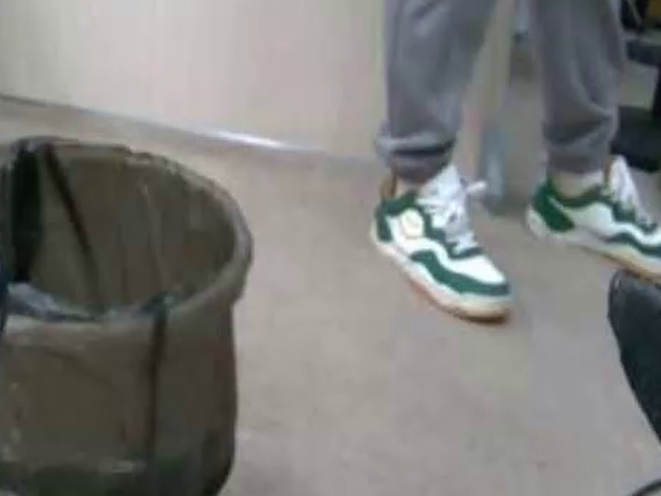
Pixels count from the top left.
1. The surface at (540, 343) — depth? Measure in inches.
~40.9 in
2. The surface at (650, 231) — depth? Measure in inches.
~50.8 in
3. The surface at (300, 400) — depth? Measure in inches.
~33.3 in
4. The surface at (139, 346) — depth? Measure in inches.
~15.8 in
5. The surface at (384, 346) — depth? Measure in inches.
~38.0 in
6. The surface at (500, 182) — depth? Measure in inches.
~57.4 in
